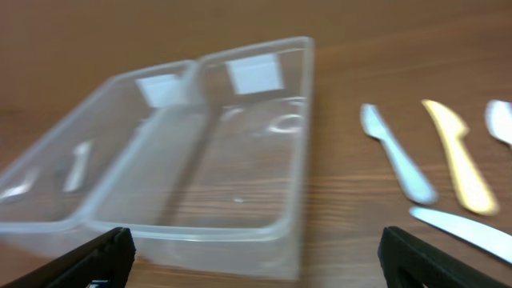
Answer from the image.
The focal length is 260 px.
How far should you strafe to line up with the white plastic knife located at (x=486, y=237) in cm? Roughly is fine. Write numbers in words.
Right nineteen centimetres

how far do the fingers have to go forward to get to the white label located at (x=254, y=71)
In cm, please. Roughly is fine. Write numbers in words.
Thirty-seven centimetres

Sideways move to line up with the yellow plastic knife located at (x=475, y=195), please. In cm, please. Roughly is fine. Write numbers in words.
Right twenty-one centimetres

How far ahead of the fingertips, along the gripper's axis, is the white plastic knife located at (x=486, y=237) in cm? Roughly is fine. Write numbers in words.
Nine centimetres

Is the yellow plastic knife located at (x=475, y=195) still farther away than 20 centimetres along the line the tool tip is pointing? Write 1 for yes and 0 for no.
0

